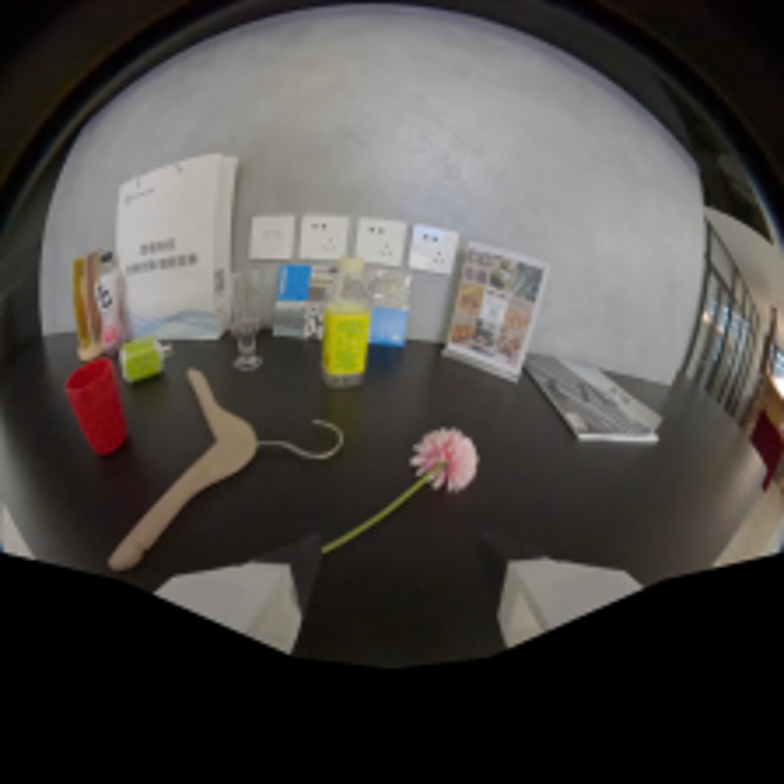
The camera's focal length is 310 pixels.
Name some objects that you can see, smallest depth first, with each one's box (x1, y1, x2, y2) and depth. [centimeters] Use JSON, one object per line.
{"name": "wooden clothes hanger", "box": [108, 371, 343, 570], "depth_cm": 27.6}
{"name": "pink flower", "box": [410, 427, 480, 494], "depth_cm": 27.8}
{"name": "yellow bottle", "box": [322, 259, 371, 388], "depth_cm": 36.1}
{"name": "white paper bag", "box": [116, 154, 238, 340], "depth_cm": 36.2}
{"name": "magazine", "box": [525, 354, 662, 444], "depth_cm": 47.1}
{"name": "white wall socket", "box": [248, 214, 294, 262], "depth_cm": 47.8}
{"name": "magazine", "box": [444, 242, 550, 382], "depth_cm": 48.0}
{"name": "white wall socket", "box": [301, 214, 350, 259], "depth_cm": 48.8}
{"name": "white wall socket", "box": [357, 217, 406, 266], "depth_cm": 50.1}
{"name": "white wall socket", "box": [410, 224, 458, 273], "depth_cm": 51.2}
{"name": "magazine", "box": [273, 262, 413, 346], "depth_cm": 52.0}

